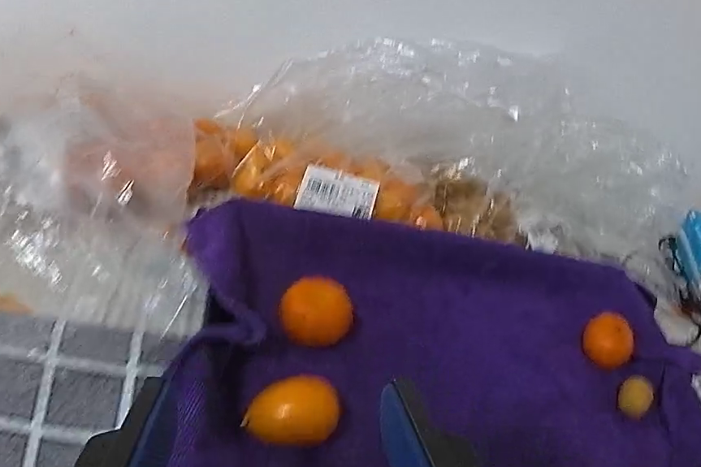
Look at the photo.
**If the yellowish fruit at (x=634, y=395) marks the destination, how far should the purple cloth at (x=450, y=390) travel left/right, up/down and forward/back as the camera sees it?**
right: 5.4in, down: 0.6in, back: 0.3in

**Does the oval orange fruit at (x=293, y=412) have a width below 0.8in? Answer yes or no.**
no

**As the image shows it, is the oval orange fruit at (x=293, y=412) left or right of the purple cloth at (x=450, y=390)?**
left

